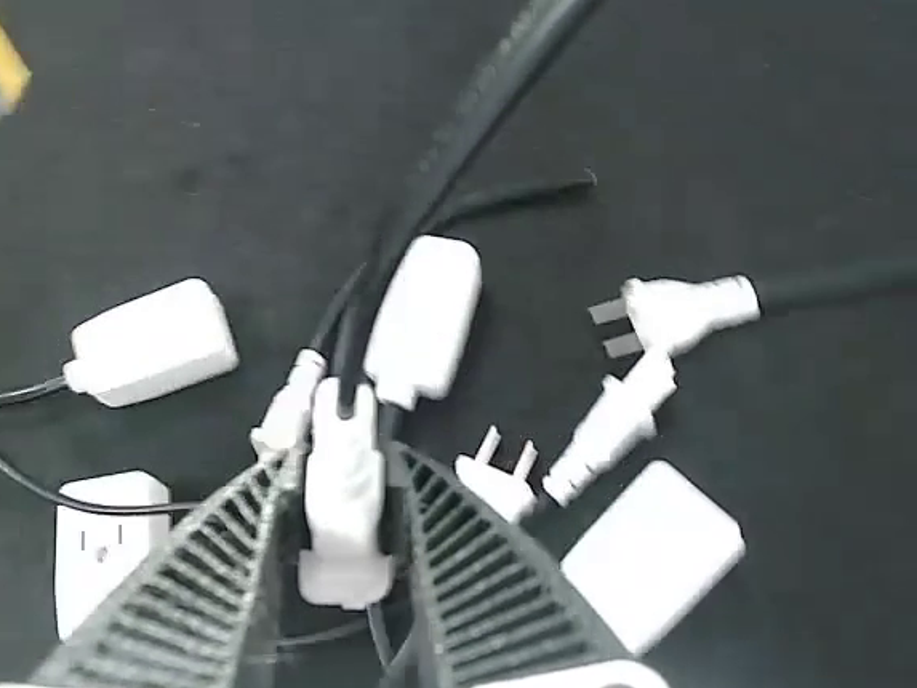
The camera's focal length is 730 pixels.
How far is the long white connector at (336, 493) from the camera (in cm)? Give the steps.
True span ≈ 1.3 cm
Endpoints: (305, 491), (385, 497)
Apparent span = sqrt((385 - 305)^2 + (497 - 491)^2) = 80 px
Depth = focal length * true span / apparent span = 730 * 1.3 / 80 = 11.9 cm
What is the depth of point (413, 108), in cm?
28.8
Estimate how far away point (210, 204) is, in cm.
28.6
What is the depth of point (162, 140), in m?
0.303
